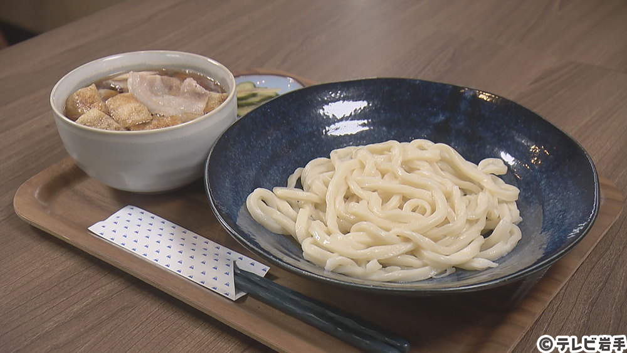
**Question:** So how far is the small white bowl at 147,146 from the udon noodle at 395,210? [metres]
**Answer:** 0.167 m

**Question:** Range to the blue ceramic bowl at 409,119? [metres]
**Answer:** 0.612 m

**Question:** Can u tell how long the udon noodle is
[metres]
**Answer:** 0.177 m

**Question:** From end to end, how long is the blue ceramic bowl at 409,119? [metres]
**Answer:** 0.271 m

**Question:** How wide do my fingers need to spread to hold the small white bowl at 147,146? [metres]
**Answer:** 0.118 m

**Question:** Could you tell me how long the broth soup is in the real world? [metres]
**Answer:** 0.114 m

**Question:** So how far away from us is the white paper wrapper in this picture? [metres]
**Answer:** 0.516 m

